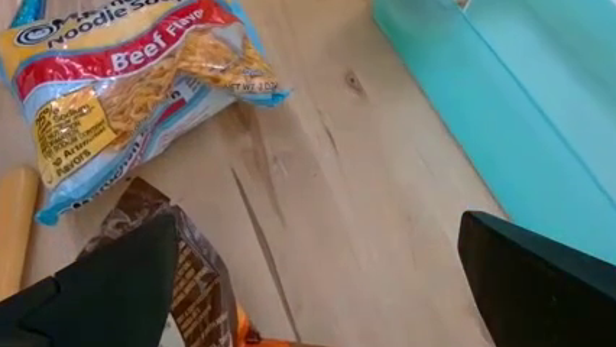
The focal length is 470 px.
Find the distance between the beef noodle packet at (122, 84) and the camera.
Roughly 20.0cm
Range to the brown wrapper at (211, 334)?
Roughly 16.0cm
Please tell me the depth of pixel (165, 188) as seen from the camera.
Roughly 23.2cm
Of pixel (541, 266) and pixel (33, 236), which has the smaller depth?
Pixel (541, 266)
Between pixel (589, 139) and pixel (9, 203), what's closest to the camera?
Pixel (9, 203)
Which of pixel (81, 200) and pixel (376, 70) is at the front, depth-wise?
Pixel (81, 200)
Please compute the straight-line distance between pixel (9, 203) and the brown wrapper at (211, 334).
Roughly 12.8cm
